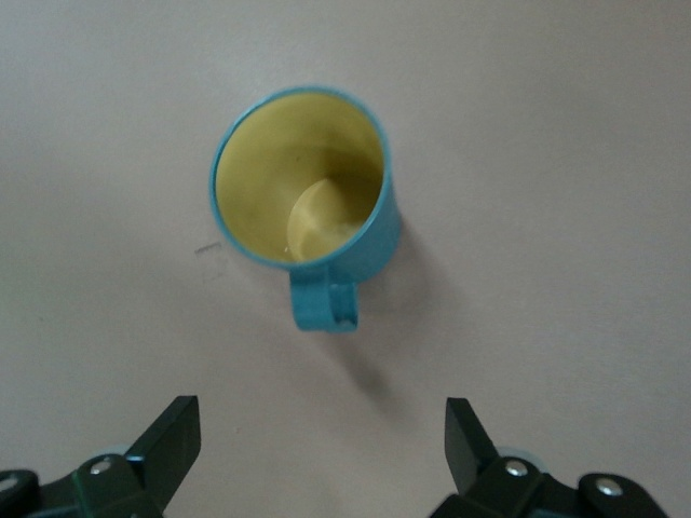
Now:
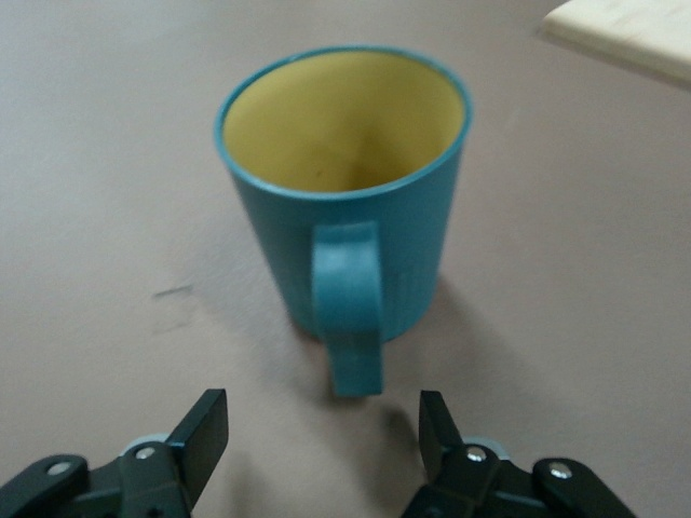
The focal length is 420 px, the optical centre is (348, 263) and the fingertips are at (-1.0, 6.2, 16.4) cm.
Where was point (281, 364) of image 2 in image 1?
[291, 318]
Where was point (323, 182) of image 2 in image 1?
[302, 164]
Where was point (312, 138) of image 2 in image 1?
[285, 143]
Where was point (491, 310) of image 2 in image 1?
[442, 250]
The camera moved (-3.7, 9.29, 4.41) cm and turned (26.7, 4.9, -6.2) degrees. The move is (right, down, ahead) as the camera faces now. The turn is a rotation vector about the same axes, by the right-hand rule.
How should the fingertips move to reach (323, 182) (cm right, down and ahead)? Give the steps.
In image 1: (302, 164)
Lens distortion: small
With the camera's turn undone = (302, 164) rotated by (-26.7, -4.9, 6.2) degrees = (265, 357)
Shift in y = 357 - 182 = 175 px
Pixels from centre = 357 - 263 = 94 px
Depth = (focal length * move down - pixels from centre * move ahead) / shift = (420 * 9.29 - 94 * 4.41) / 175 = (3901.8 - 414.54) / 175 = 3487.26 / 175 = 19.9 cm
Right of the camera = (x - centre x) * depth / focal length = (323 - 348) * 19.9 / 420 = -1.2 cm
Down from the camera = (y - centre y) * depth / focal length = (182 - 263) * 19.9 / 420 = -3.8 cm
Offset = (right, down, depth) - fingertips = (-1.2, -3.8, 19.9) - (-1.0, 6.2, 16.4) = (-0.2, -10.0, 3.5) cm
Is that point where the fingertips would close? no
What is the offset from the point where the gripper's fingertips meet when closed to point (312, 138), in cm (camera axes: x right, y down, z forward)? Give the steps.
In image 1: (285, 143)
Lens distortion: small
With the camera's turn undone = (285, 143) rotated by (-26.7, -4.9, 6.2) degrees = (252, 334)
Shift in y = 334 - 138 = 196 px
Pixels from centre = 334 - 263 = 71 px
Depth = (focal length * move down - pixels from centre * move ahead) / shift = (420 * 9.29 - 71 * 4.41) / 196 = (3901.8 - 313.11) / 196 = 3588.69 / 196 = 18.3 cm
Right of the camera = (x - centre x) * depth / focal length = (312 - 348) * 18.3 / 420 = -1.6 cm
Down from the camera = (y - centre y) * depth / focal length = (138 - 263) * 18.3 / 420 = -5.4 cm
Offset = (right, down, depth) - fingertips = (-1.6, -5.4, 18.3) - (-1.0, 6.2, 16.4) = (-0.6, -11.6, 1.9) cm
Is that point where the fingertips would close? no
